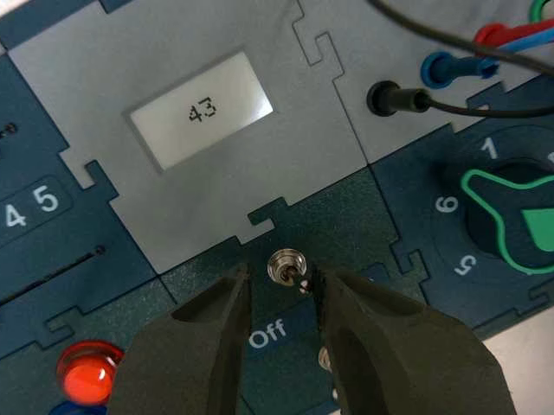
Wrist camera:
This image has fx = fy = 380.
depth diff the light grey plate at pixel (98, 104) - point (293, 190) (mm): -20
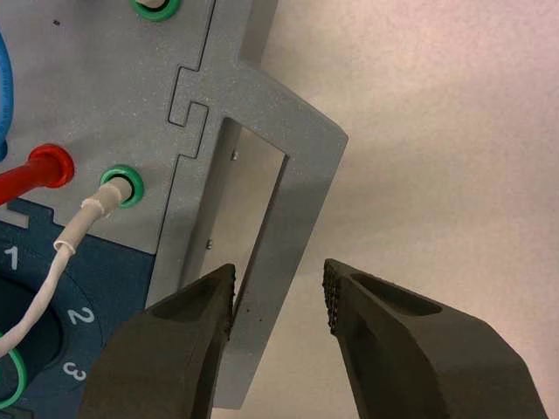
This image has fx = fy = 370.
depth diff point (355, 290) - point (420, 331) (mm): 27
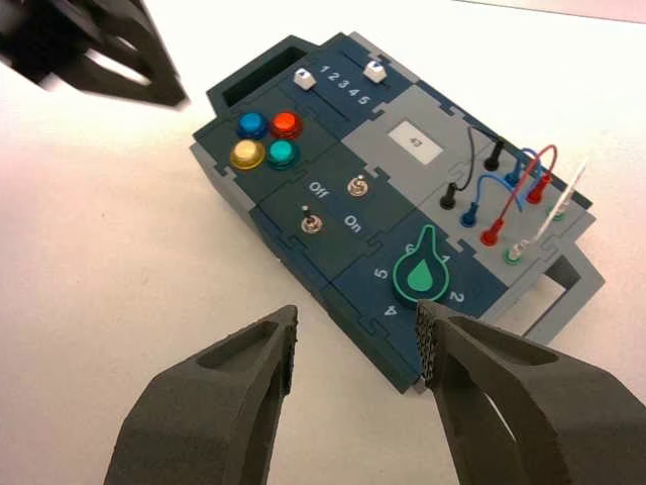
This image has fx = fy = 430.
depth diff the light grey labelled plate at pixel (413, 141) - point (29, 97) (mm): -189
